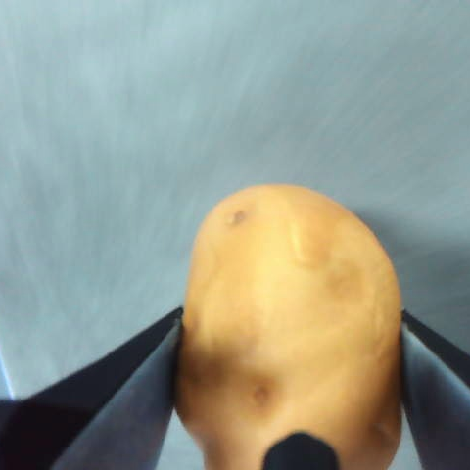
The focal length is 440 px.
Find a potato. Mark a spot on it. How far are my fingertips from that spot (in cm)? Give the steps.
Where the fingertips would meet: pixel (294, 318), depth ≈ 13.4 cm
Potato: pixel (290, 350), depth ≈ 9.4 cm
Ahead = object depth - fingertip depth = 9.4 - 13.4 = -4.0 cm
Right of the fingertips ≈ -0.1 cm
Down from the fingertips ≈ -0.1 cm
Straight-line distance = √(ahead² + right² + down²) = √((-4.0)² + (-0.1)² + (-0.1)²) = 4.0 cm
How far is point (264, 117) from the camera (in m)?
0.20
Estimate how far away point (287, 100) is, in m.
0.20
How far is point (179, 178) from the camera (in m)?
0.20
